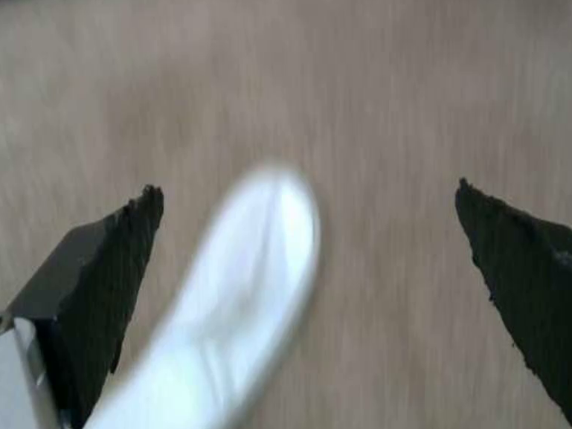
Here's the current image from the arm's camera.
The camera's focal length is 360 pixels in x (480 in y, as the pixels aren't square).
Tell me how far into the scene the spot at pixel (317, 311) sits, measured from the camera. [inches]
That's 12.1 in.
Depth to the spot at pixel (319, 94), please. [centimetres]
The depth is 46.2 cm.
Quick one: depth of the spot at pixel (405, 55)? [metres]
0.479 m, roughly.
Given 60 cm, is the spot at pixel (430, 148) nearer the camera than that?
Yes
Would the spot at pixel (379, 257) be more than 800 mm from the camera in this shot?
No
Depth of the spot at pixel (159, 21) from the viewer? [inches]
About 25.2 in from the camera.
